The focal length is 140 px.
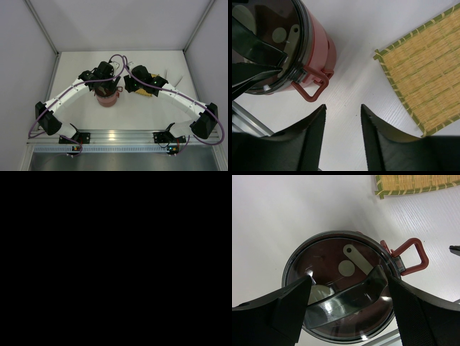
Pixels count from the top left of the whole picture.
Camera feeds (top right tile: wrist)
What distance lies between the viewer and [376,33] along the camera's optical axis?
12.59 inches

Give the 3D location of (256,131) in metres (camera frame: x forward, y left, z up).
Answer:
(0.377, 0.245, -0.121)

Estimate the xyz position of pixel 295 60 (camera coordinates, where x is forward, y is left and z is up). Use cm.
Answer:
(15.9, 5.8, 3.0)

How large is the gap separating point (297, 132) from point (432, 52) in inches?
12.87

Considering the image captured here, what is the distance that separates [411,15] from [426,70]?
12.6cm

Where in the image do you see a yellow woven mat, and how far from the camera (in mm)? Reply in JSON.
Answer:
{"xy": [425, 75], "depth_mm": 305}

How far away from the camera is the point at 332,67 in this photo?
0.301 meters

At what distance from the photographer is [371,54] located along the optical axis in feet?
1.062

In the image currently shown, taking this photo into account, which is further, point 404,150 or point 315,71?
point 315,71

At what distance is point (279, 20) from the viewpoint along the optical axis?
0.178 meters

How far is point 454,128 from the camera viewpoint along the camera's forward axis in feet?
0.998

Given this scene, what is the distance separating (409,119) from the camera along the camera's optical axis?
1.045ft

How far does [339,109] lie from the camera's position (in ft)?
1.121

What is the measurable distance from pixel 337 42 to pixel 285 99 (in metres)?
0.198

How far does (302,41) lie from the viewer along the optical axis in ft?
0.518

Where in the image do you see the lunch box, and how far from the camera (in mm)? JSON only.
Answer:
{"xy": [321, 46], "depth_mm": 199}

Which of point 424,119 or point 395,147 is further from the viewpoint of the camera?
point 424,119

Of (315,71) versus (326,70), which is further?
(326,70)

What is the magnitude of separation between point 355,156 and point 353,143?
35mm
